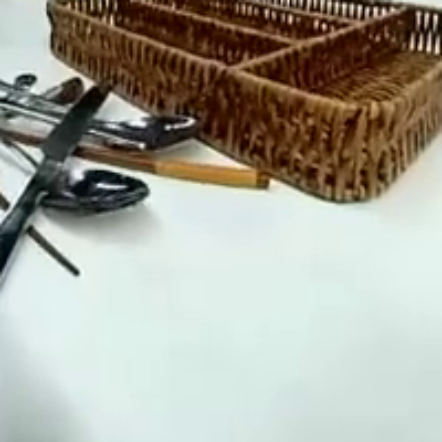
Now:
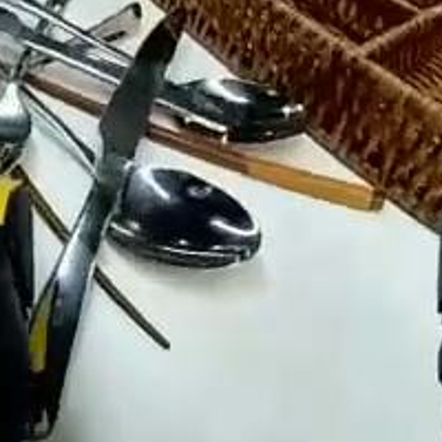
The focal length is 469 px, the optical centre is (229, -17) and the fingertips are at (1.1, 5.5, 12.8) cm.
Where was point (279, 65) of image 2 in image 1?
[182, 98]
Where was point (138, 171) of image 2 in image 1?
[69, 172]
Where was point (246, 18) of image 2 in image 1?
[156, 71]
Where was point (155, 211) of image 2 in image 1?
[74, 184]
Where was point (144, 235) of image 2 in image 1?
[68, 202]
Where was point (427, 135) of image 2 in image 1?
[287, 116]
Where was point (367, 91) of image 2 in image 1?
[240, 94]
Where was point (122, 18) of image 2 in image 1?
[67, 87]
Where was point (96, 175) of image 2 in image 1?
[35, 172]
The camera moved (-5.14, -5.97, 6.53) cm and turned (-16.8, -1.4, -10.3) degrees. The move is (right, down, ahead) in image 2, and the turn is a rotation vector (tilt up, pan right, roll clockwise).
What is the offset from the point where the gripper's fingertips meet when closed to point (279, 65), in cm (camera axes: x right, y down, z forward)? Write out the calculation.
Same point in image 1: (182, 98)
Lens distortion: small
With the camera's turn undone = (182, 98) rotated by (16.8, 1.4, 10.3) degrees = (188, -50)
Shift in y = -50 − 65 = -115 px
Pixels from centre = -50 − (-17) = -33 px
Depth = (focal length × move down − pixels from centre × move ahead) ÷ shift = (469 × (-5.97) − (-33) × 6.53) ÷ (-115) = (-2799.93 − (-215.49)) ÷ (-115) = -2584.44 ÷ (-115) = 22.5 cm
Right of the camera = (x − centre x) × depth ÷ focal length = (279 − 229) × 22.5 ÷ 469 = 2.4 cm
Down from the camera = (y − centre y) × depth ÷ focal length = (65 − (-17)) × 22.5 ÷ 469 = 3.9 cm
From the fingertips = (right, down, depth) − fingertips = (2.4, 3.9, 22.5) − (1.1, 5.5, 12.8) = (1.3, -1.6, 9.7) cm
Would the fingertips close on that exact spot? no
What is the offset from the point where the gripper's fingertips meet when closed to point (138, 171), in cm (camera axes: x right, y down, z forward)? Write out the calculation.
Same point in image 1: (69, 172)
Lens distortion: large, but it has little effect on this depth
With the camera's turn undone = (69, 172) rotated by (16.8, 1.4, 10.3) degrees = (74, -3)
Shift in y = -3 − 171 = -174 px
Pixels from centre = -3 − (-17) = 14 px
Depth = (focal length × move down − pixels from centre × move ahead) ÷ shift = (469 × (-5.97) − 14 × 6.53) ÷ (-174) = (-2799.93 − 91.42) ÷ (-174) = -2891.35 ÷ (-174) = 16.6 cm
Right of the camera ≈ -3.5 cm
Down from the camera ≈ 7.2 cm
From the fingertips = (right, down, depth) − fingertips = (-3.5, 7.2, 16.6) − (1.1, 5.5, 12.8) = (-4.6, 1.7, 3.8) cm
Would the fingertips close on that exact spot? no
